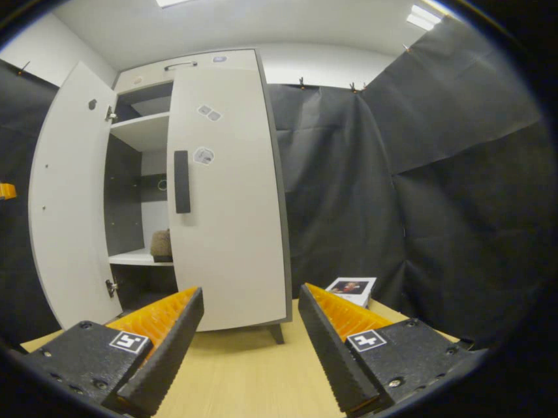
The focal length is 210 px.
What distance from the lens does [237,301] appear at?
0.450 m

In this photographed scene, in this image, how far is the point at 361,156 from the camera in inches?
44.21

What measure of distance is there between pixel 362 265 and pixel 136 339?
1.228 meters

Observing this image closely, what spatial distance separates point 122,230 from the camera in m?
0.526

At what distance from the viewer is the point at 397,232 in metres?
1.090

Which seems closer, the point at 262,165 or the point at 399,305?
the point at 262,165

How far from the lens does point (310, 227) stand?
1.083 meters

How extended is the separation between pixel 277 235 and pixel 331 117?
3.271 feet

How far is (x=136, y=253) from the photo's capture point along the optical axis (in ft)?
1.707

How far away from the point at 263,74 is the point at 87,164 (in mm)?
590

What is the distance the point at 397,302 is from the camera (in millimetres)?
1090

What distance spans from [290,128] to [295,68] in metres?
0.644

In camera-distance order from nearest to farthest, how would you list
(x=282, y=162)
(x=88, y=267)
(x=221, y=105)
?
(x=88, y=267), (x=221, y=105), (x=282, y=162)

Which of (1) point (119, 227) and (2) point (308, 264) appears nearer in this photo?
(1) point (119, 227)

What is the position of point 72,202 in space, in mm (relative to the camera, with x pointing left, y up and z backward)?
(456, 14, -294)

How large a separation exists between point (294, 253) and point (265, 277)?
0.612m

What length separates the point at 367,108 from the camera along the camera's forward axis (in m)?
1.123

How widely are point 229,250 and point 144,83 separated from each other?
657mm

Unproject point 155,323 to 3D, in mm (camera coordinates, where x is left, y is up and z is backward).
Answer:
(65, -73, -83)

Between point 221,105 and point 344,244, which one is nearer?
point 221,105

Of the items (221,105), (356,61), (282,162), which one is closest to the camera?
(221,105)

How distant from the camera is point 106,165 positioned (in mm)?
446

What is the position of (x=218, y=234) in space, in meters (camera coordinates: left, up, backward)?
(0.132, -0.065, -0.448)
